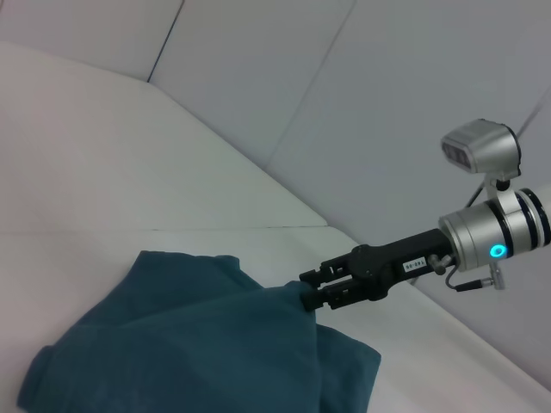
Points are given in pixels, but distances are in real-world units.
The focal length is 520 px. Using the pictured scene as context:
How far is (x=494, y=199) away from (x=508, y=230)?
0.04 metres

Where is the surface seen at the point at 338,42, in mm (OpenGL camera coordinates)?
(126, 305, -963)

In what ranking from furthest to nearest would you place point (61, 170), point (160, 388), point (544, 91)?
1. point (544, 91)
2. point (61, 170)
3. point (160, 388)

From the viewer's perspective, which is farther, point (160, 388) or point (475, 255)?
point (475, 255)

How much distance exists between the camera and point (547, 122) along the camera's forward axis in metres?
0.78

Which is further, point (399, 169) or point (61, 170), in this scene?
point (399, 169)

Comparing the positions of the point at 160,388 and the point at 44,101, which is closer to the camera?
the point at 160,388

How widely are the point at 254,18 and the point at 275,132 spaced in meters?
0.23

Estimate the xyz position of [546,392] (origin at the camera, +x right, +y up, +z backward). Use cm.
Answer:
(40.5, -26.9, -77.4)

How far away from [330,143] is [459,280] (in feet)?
1.10

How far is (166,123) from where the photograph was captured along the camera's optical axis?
101.6 centimetres

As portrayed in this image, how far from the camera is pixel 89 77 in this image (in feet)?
3.35

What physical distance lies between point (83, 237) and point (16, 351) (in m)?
0.18

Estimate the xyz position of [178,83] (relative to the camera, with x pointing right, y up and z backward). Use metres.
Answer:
(-0.207, 0.288, -1.198)

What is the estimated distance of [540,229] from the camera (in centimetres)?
48.5

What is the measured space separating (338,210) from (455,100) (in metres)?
0.28

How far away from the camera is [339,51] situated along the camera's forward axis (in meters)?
0.96

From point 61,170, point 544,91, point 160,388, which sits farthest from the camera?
point 544,91

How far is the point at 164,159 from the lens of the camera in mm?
827

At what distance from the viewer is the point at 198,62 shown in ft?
3.79

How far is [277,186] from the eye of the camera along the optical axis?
3.365 feet

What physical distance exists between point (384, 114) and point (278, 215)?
26.2cm

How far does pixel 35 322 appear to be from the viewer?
378 mm
